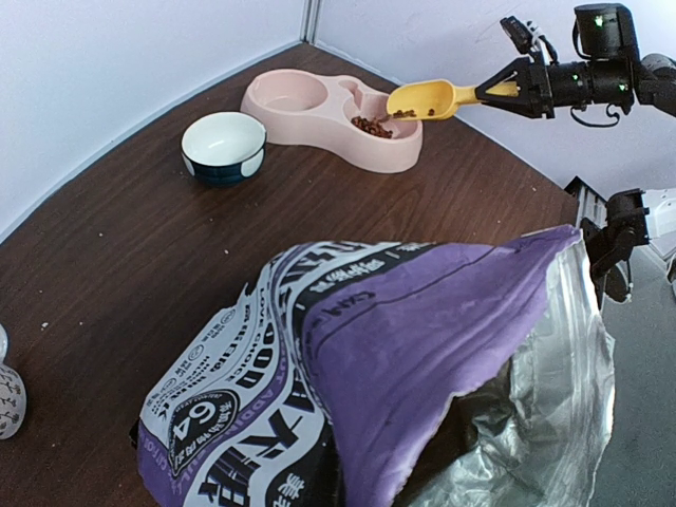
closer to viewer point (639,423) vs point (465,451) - point (465,451)
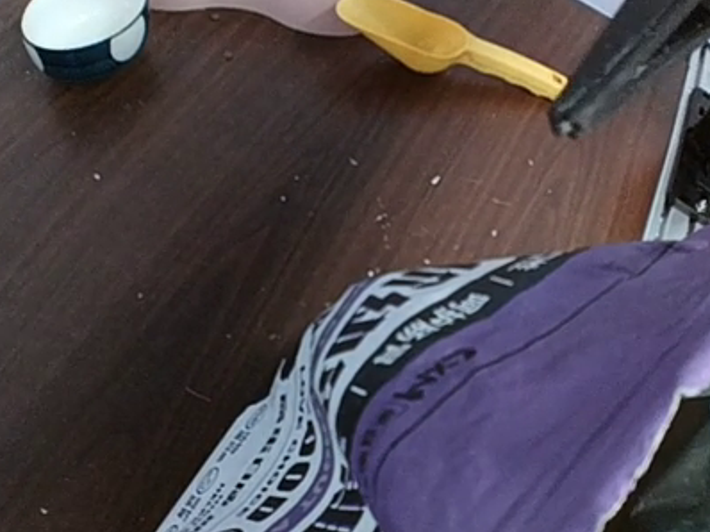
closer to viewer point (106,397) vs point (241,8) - point (106,397)
